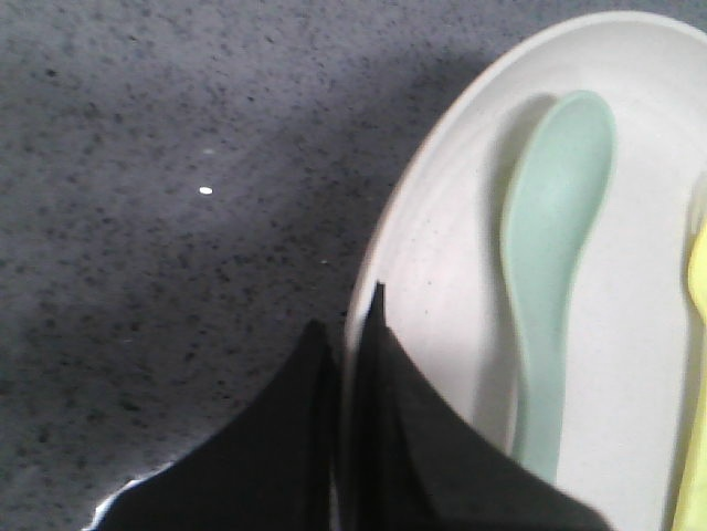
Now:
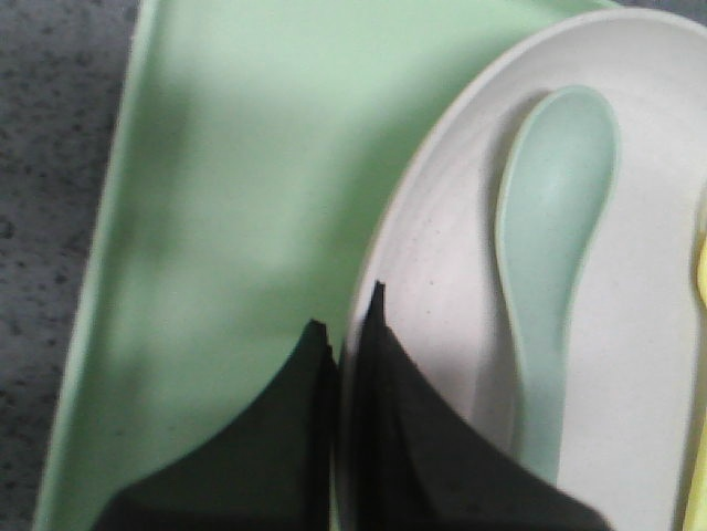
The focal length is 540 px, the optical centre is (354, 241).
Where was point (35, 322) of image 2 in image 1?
hidden
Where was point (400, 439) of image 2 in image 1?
on the gripper
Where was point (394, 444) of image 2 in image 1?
on the gripper
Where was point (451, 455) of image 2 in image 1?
on the gripper
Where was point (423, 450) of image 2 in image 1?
on the gripper
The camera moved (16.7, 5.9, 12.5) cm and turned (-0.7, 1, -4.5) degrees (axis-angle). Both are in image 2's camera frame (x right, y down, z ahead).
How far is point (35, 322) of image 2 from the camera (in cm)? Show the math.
Match in image 1: hidden, so can't triangulate
Depth by eye ≈ 11.9 cm
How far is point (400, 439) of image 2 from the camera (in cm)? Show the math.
Match in image 1: it moves with the camera, so can't triangulate
Depth by eye ≈ 7.5 cm
